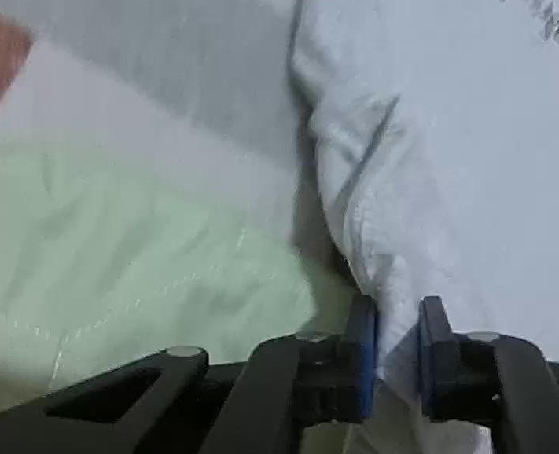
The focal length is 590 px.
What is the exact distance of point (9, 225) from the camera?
16.2 cm

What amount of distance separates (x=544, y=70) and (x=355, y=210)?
19.8 centimetres

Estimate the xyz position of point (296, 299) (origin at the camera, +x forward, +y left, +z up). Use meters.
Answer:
(0.197, -0.005, -0.024)

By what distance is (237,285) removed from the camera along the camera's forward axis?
0.621 ft

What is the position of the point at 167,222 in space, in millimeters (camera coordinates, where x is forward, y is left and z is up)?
(184, 36, 1)

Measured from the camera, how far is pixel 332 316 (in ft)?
0.66

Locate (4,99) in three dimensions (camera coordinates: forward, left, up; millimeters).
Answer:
(185, 97, 41)

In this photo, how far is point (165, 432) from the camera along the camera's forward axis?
0.08 meters

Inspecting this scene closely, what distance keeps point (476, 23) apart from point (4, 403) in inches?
11.06

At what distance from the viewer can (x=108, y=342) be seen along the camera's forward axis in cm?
16.8

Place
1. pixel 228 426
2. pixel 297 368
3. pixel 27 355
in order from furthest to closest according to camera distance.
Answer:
pixel 27 355, pixel 297 368, pixel 228 426

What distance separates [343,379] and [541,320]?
20.7cm

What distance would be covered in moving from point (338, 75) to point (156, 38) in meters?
0.08

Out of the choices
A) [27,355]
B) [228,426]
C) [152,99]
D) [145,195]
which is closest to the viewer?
[228,426]

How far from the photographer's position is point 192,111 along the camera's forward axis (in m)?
0.22

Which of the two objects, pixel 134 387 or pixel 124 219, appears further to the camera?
pixel 124 219

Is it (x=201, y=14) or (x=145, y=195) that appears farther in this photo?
(x=201, y=14)

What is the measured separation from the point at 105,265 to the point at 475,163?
180mm

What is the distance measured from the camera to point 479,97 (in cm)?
28.0

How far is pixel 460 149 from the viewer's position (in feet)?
0.88

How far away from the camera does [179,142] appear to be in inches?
8.36

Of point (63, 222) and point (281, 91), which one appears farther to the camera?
point (281, 91)

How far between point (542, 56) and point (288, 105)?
0.18 meters
